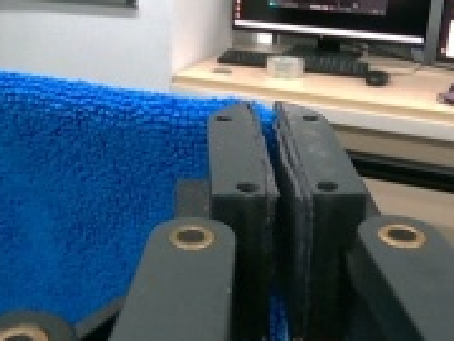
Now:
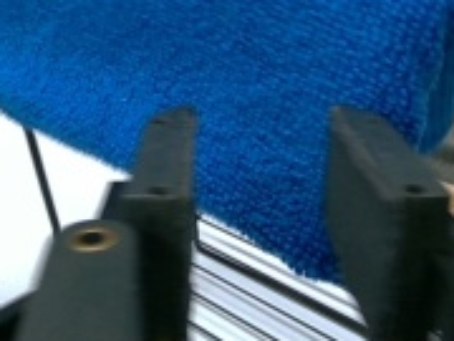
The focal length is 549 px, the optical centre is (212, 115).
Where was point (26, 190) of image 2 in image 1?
out of view
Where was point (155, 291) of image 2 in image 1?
on the gripper
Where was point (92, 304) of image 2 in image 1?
on the gripper
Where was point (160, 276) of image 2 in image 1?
on the gripper
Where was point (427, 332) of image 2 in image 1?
on the gripper
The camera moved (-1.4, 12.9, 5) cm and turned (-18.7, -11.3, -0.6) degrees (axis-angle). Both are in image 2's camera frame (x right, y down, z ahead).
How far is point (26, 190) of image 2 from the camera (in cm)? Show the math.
Same point in image 1: out of view, so can't triangulate
Depth by eye ≈ 46.8 cm
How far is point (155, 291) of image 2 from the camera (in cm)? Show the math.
Same point in image 1: it moves with the camera, so can't triangulate
Depth by eye ≈ 7.3 cm
